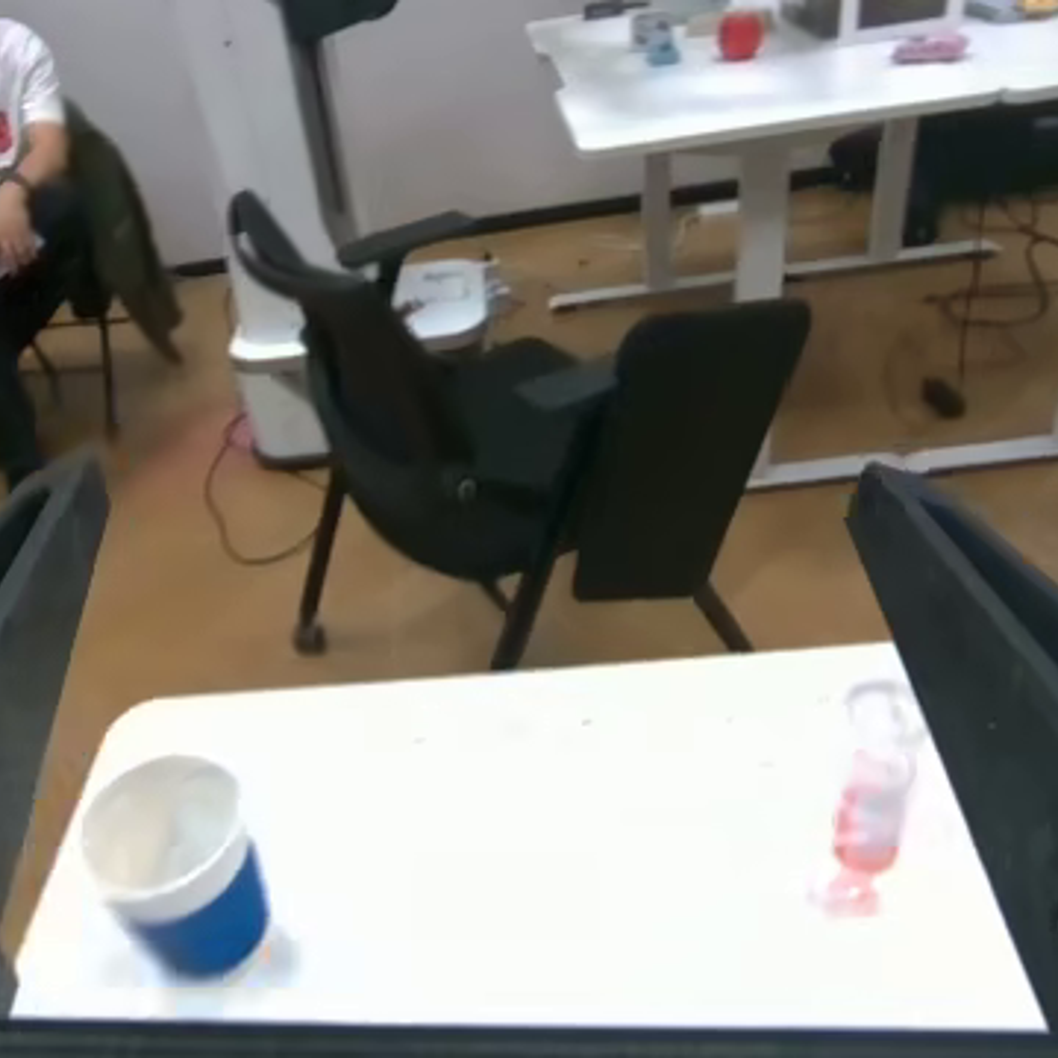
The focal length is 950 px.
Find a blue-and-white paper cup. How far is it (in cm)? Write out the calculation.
Pixel: (171, 862)
Edge pixels: (146, 765), (203, 975)
Size in the image = √((203 − 146)² + (975 − 765)²) = 218 px
Physical size ≈ 9.8 cm
Depth = focal length × physical size ÷ size in the image = 950 × 9.8 ÷ 218 = 42.7 cm
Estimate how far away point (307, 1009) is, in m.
0.428
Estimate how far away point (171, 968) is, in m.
0.432
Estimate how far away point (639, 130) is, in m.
1.441
